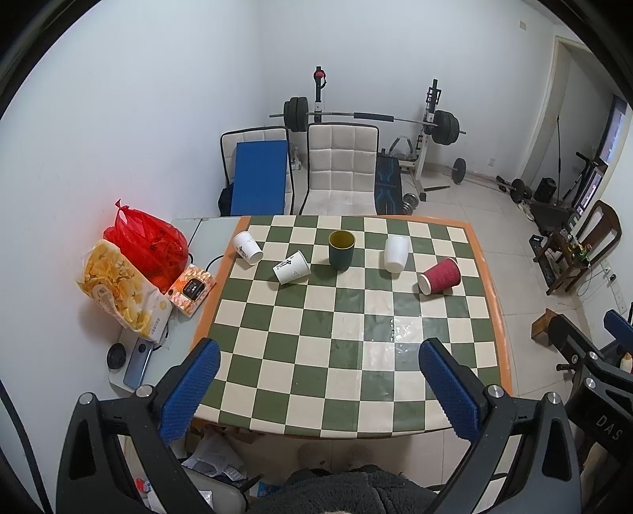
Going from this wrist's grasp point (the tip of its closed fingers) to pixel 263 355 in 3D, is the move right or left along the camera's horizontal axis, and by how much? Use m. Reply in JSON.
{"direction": "left", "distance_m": 0.139}

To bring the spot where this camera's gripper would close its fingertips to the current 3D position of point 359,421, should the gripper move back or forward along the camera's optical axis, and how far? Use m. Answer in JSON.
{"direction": "forward", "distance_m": 0.344}

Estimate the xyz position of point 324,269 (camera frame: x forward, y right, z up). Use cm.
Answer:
(73.2, 1.7, -0.2)

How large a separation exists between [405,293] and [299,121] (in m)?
1.71

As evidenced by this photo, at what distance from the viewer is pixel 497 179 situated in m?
2.32

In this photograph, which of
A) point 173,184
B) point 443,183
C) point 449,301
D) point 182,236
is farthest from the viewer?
point 443,183

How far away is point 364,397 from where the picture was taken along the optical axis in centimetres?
51.0

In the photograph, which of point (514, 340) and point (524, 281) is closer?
point (514, 340)

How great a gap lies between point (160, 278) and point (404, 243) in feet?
2.48

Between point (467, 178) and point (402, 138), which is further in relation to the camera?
point (467, 178)

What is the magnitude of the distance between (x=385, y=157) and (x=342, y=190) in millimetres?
1014

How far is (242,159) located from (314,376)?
3.897ft

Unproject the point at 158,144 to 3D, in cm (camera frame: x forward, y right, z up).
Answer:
(71.2, -63.1, 49.2)

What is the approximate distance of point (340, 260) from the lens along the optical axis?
0.68m

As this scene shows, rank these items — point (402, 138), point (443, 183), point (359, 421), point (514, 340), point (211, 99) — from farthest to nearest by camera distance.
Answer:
point (443, 183), point (402, 138), point (514, 340), point (211, 99), point (359, 421)

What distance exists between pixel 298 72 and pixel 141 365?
2.38 metres

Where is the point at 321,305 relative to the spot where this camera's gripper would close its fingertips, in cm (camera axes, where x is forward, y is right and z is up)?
(53.2, 0.6, -6.3)

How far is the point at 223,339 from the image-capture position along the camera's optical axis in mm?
603

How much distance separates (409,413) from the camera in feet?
1.56

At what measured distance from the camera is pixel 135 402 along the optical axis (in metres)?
0.06

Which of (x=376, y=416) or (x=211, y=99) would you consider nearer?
(x=376, y=416)

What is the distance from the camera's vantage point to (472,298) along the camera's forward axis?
653 millimetres

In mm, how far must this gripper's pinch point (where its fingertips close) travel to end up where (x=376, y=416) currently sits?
483

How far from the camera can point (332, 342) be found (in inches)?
23.47

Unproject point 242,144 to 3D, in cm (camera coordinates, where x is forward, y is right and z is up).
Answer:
(121.5, -43.5, 71.6)

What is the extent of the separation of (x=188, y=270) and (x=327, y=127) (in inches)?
41.34

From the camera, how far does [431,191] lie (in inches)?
87.77
